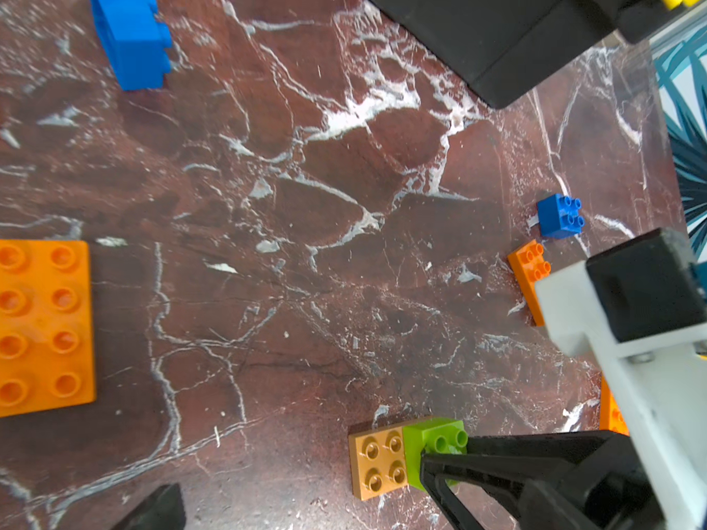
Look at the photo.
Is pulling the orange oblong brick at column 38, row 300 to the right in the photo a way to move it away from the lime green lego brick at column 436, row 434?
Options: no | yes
no
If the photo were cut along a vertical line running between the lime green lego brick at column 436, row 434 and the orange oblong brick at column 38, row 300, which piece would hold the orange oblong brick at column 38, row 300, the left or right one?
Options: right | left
left
